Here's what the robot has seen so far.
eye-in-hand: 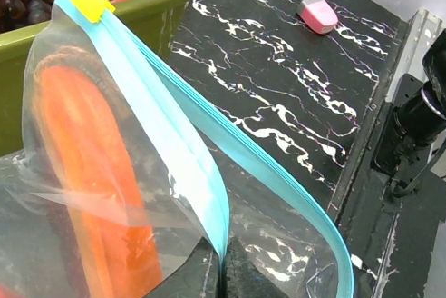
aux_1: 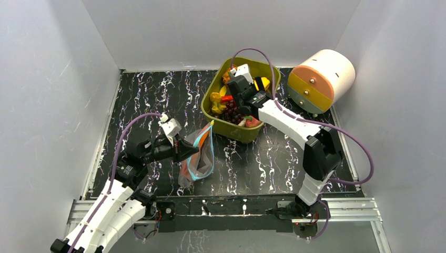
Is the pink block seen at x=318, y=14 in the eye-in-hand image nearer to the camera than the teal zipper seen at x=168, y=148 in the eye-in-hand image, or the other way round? I'd say the teal zipper.
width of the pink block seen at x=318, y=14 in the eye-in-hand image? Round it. Maybe 6 cm.
